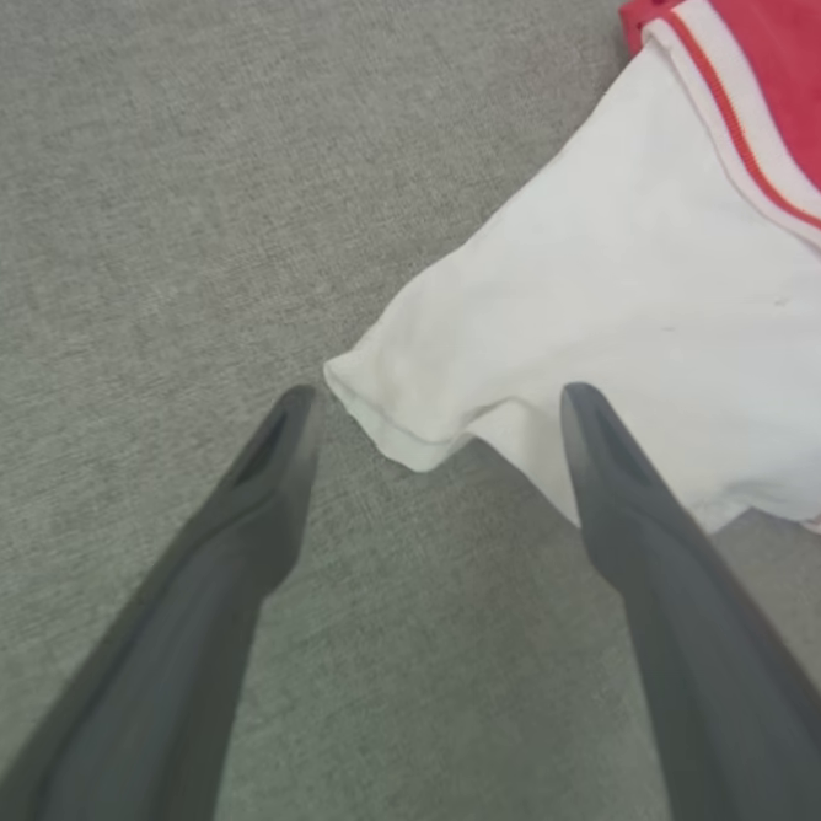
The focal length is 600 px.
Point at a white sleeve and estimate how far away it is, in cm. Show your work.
Position in the image: (629, 288)
Edge pixels: (490, 220), (787, 516)
Size in the image = √((787 − 490)² + (516 − 220)²) = 419 px
Actual size ≈ 10.2 cm
Depth = focal length × actual size / size in the image = 600 × 10.2 / 419 = 14.6 cm
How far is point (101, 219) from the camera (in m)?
0.150
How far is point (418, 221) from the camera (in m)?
0.162
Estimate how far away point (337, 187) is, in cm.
16.2
